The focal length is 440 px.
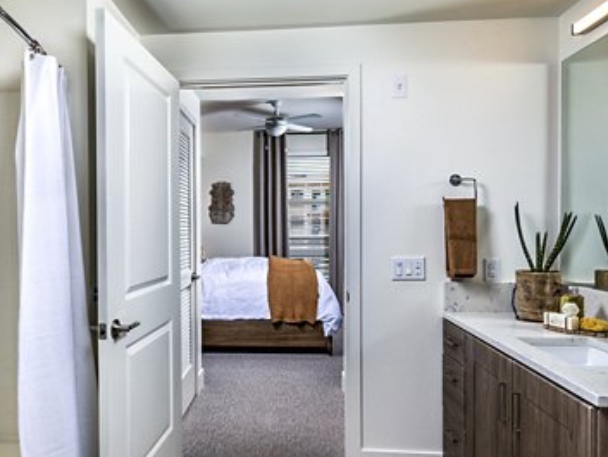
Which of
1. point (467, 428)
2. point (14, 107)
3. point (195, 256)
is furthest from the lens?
point (195, 256)

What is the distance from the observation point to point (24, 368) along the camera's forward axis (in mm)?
1305

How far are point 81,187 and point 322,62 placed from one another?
1352 mm

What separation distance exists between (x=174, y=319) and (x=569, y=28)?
237 cm

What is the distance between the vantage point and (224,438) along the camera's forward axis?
2.58 m

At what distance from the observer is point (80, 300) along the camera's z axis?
1.50m

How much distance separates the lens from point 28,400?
1.30m

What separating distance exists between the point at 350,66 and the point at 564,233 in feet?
4.16

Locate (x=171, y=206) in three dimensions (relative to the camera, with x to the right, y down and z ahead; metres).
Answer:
(-0.65, -0.11, 2.07)

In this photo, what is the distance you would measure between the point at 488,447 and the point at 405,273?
32.8 inches

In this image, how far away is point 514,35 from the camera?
2.38 metres

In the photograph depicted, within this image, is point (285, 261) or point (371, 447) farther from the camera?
point (285, 261)

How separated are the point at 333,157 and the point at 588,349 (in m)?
4.73

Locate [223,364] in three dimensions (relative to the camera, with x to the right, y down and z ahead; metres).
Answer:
(-0.78, 1.28, 4.04)

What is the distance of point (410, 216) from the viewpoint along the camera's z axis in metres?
2.33

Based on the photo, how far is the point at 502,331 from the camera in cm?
189

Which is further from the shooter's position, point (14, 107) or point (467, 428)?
point (467, 428)

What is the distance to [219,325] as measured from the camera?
4.33m

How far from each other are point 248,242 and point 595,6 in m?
4.88

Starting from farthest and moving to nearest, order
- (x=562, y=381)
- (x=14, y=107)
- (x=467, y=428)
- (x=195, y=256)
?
(x=195, y=256) > (x=467, y=428) > (x=14, y=107) > (x=562, y=381)

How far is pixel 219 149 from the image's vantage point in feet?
21.0

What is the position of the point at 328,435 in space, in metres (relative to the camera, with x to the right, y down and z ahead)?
(0.13, 1.27, 2.72)

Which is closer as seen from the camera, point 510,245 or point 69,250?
point 69,250
